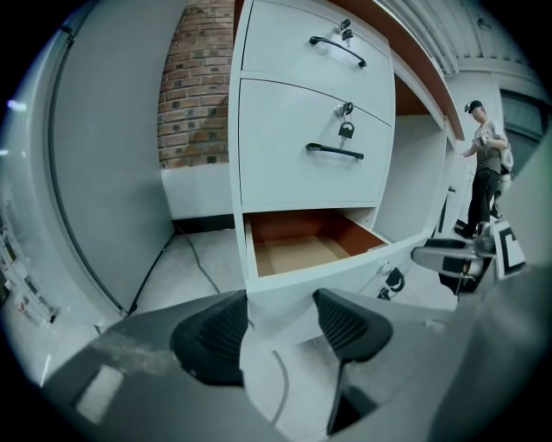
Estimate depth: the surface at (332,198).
220 mm
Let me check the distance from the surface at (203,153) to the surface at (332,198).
642 mm
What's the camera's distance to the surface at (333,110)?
152 mm
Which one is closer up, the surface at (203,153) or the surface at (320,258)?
the surface at (320,258)
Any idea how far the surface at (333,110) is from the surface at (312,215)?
265 mm
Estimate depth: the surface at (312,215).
372 mm
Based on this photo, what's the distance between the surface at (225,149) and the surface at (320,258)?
644 mm
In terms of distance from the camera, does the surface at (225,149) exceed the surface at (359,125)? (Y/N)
Y
